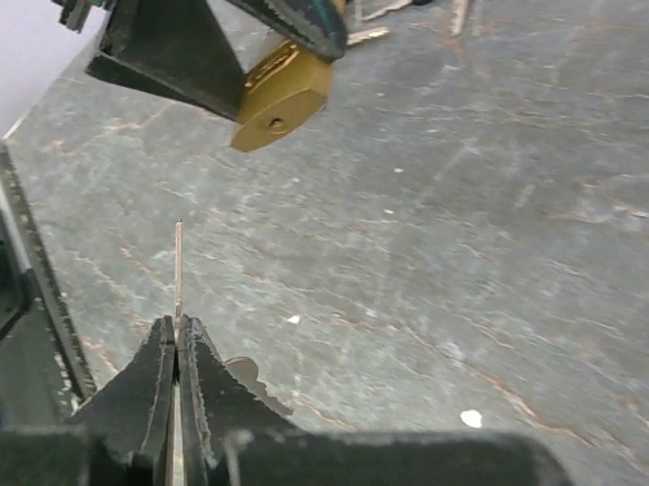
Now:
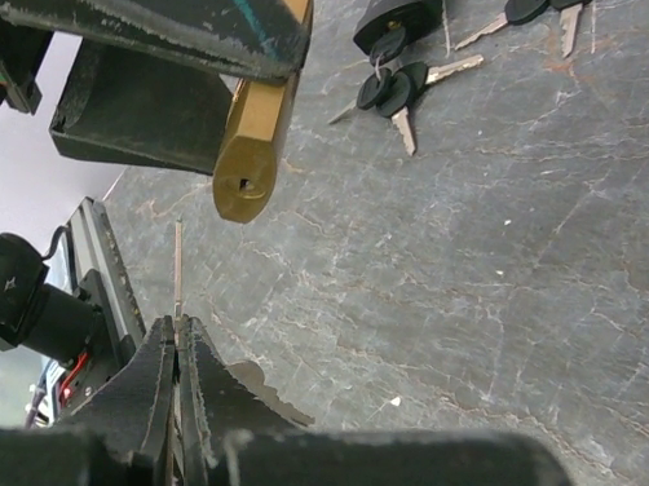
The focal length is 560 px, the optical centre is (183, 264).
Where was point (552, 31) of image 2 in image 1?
[445, 14]
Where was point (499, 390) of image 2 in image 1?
[382, 307]
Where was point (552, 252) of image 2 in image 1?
[432, 196]
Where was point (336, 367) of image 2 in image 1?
[241, 292]
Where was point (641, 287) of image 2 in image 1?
[496, 224]
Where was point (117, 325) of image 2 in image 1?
[18, 259]
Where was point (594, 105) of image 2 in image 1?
[473, 78]
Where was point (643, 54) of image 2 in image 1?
[513, 40]
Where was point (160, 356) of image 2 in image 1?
on the gripper
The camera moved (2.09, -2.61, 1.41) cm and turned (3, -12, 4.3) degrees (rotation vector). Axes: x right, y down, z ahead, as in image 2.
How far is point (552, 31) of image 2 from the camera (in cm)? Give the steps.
Same point in image 1: (445, 14)
Lens distortion: small
With the camera's turn undone = (445, 14) rotated by (-3, 12, -4.3) degrees = (575, -6)
Shift in y = -6 - 31 = -37 px
Pixels from centre = -6 - 264 = -270 px
Depth = (focal length × move down - pixels from centre × move ahead) / shift = (560 × (-2.61) - (-270) × 1.41) / (-37) = (-1461.6 - (-380.7)) / (-37) = -1080.9 / (-37) = 29.2 cm
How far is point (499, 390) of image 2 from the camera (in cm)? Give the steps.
Same point in image 1: (382, 307)
Lens distortion: small
With the camera's turn undone = (382, 307) rotated by (-3, 12, -4.3) degrees = (533, 321)
Shift in y = 321 - 390 = -69 px
Pixels from centre = 321 - 264 = 57 px
Depth = (focal length × move down - pixels from centre × move ahead) / shift = (560 × (-2.61) - 57 × 1.41) / (-69) = (-1461.6 - 80.37) / (-69) = -1541.97 / (-69) = 22.3 cm
